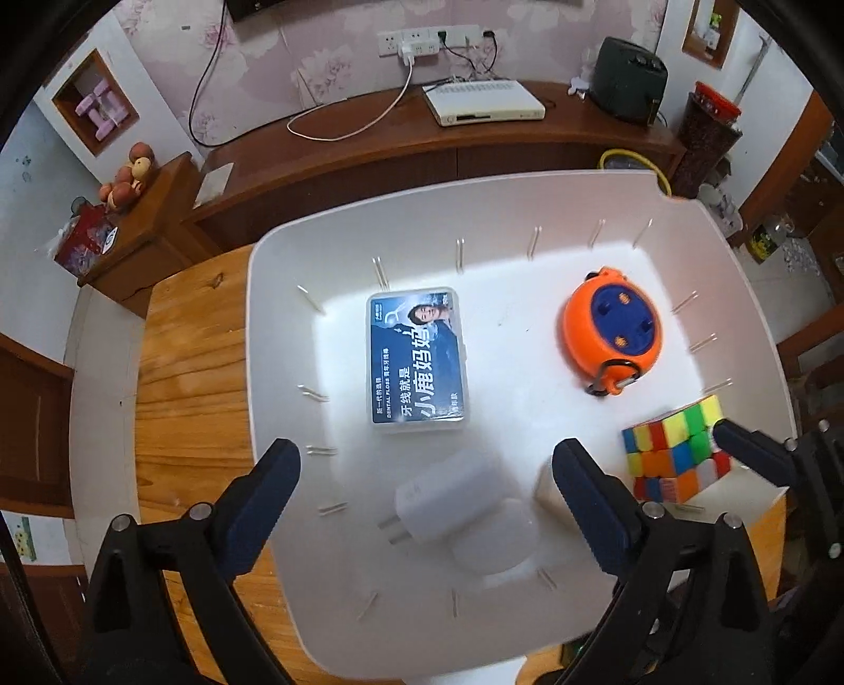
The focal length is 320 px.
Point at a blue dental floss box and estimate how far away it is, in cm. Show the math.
Location: (417, 361)
Edges: (410, 291), (418, 426)
Apparent size = √((418 - 410)² + (426 - 291)²) = 135 px
Physical size ≈ 8.2 cm
Distance = focal length · physical size / apparent size = 320 · 8.2 / 135 = 19.4 cm
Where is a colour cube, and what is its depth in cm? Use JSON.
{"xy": [675, 448], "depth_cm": 13.5}
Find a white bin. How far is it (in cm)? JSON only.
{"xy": [275, 327], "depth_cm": 16.8}
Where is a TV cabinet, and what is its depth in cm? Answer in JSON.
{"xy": [422, 143], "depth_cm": 70.9}
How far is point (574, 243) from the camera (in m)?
0.231
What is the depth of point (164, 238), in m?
0.666
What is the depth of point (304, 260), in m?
0.190
